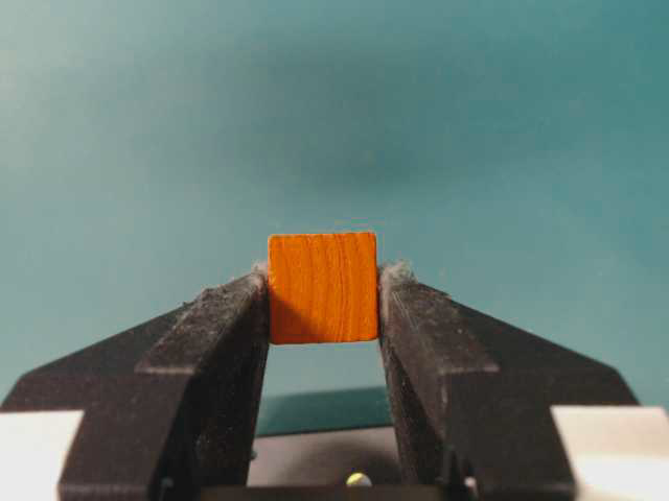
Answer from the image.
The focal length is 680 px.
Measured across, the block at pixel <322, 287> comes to 0.9 in.
